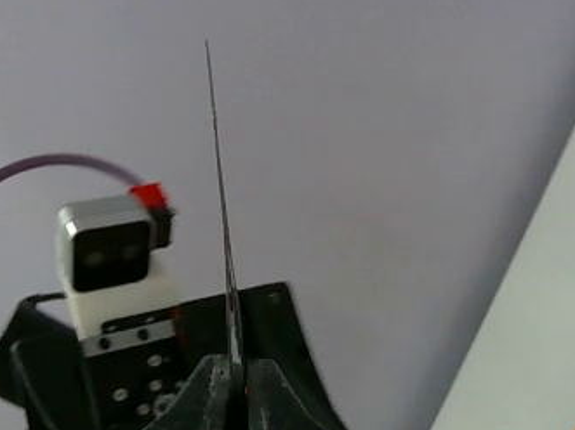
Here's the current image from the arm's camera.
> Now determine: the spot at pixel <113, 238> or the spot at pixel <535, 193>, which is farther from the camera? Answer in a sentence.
The spot at pixel <535, 193> is the more distant one.
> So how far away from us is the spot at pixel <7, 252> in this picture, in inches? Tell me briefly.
Depth: 28.4 inches.
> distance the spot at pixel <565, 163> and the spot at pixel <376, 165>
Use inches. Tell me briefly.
About 8.0 inches apart.
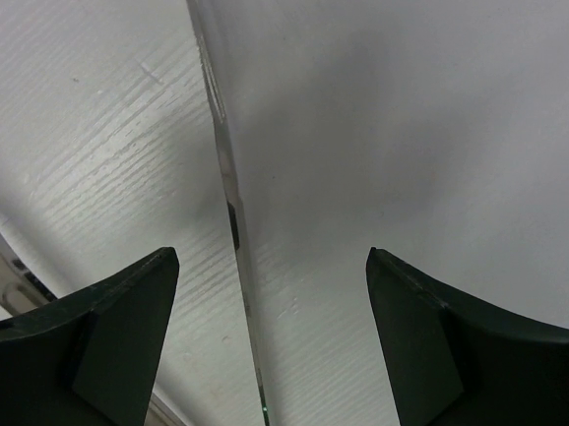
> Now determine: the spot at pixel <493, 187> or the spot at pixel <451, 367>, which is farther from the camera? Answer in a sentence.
The spot at pixel <493, 187> is the more distant one.
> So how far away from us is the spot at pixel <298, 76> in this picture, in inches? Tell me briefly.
Depth: 6.0 inches.
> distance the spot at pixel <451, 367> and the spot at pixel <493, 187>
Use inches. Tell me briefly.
About 4.7 inches apart.
